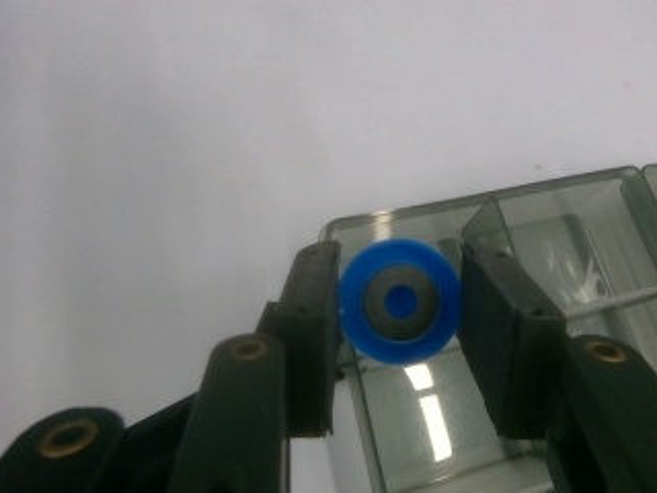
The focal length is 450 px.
depth of the spot at pixel column 313, row 446
A rough figure will do. Use a full sentence. -> The camera is separated from the spot at pixel column 313, row 446 by 17 centimetres.
Is the box located at column 580, row 237 out past 30 centimetres from the camera? (yes/no) -> no
What's the camera's distance to the spot at pixel column 5, row 409? A rough figure will do. Use a full sentence. -> The depth of the spot at pixel column 5, row 409 is 17 centimetres.
Distance of the spot at pixel column 9, row 319 from the lens? A rough figure will do. Use a full sentence. -> The range from the camera to the spot at pixel column 9, row 319 is 18 centimetres.
Estimate the distance between the camera and the dark hub located at column 401, row 300. A rough figure will do. Use a full sentence. -> The range from the camera to the dark hub located at column 401, row 300 is 9 centimetres.
